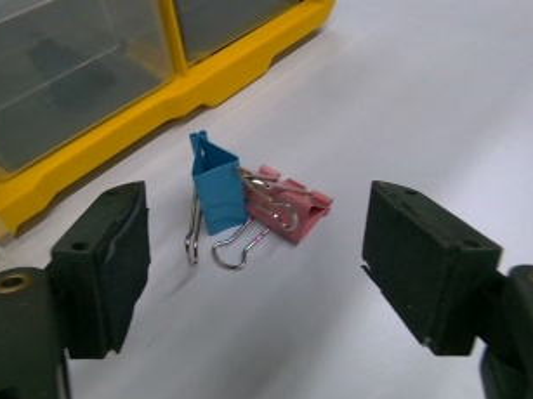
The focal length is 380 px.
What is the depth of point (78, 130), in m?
0.197
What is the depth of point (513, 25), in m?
0.268
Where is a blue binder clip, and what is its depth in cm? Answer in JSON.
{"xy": [216, 186], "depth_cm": 15.8}
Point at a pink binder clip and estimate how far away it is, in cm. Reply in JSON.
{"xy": [292, 209], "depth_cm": 16.6}
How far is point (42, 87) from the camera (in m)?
0.174
